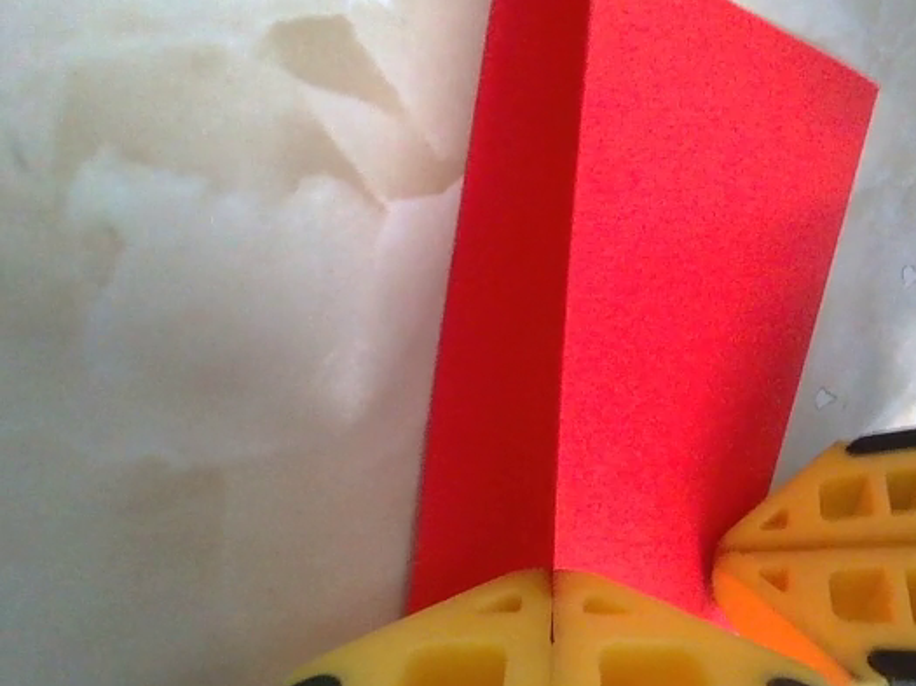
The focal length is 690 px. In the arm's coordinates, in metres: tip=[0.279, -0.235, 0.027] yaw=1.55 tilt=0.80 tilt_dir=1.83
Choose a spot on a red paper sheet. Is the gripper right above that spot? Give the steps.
Red paper sheet: pixel (665, 152)
Where the gripper would land: (490, 567)
Offset right in the image ≈ 0.033 m
Offset up in the image ≈ 0.061 m
Image right, in the arm's axes = (cos(yaw), sin(yaw)) = (cos(1.55), sin(1.55)) = (0.021, 1.000)
Image up, in the arm's axes = (-sin(yaw), cos(yaw)) = (-1.000, 0.021)
Move = offset right * image right + offset up * image up = 0.033 * (0.021, 1.000) + 0.061 * (-1.000, 0.021) = (-0.060, 0.034) m
Target = tip + move = (0.279, -0.235) + (-0.060, 0.034) = (0.219, -0.201) m
Length of the move = sqrt((-0.060)^2 + 0.034^2) = 0.069 m
Lined up (within 0.02 m)? 0.069 >= 0.02, so no
